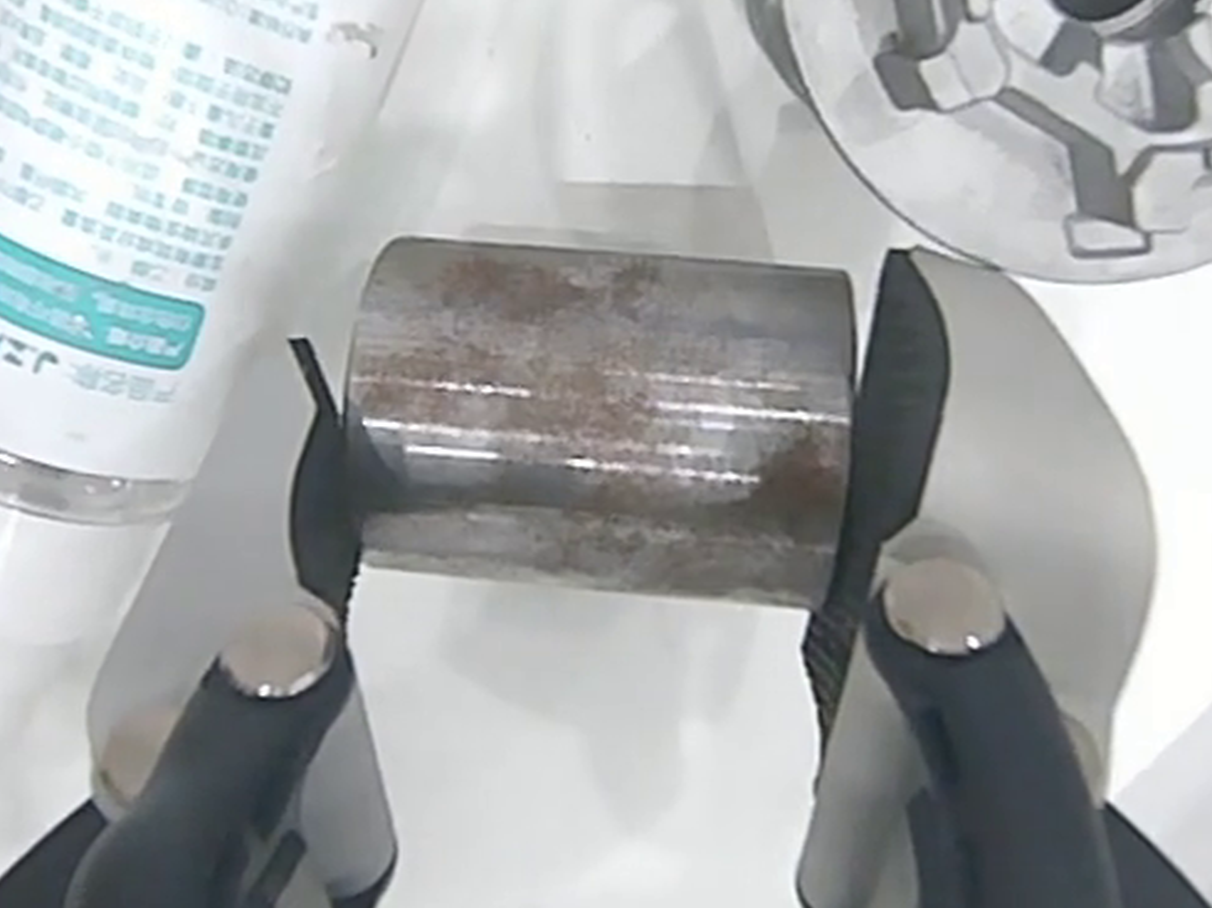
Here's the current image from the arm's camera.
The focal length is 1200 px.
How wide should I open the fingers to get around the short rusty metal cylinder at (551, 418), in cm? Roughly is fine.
3 centimeters, roughly.
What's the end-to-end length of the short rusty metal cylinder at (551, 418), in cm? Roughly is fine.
It's 5 centimeters long.
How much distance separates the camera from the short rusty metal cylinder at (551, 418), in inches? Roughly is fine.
About 4 inches.
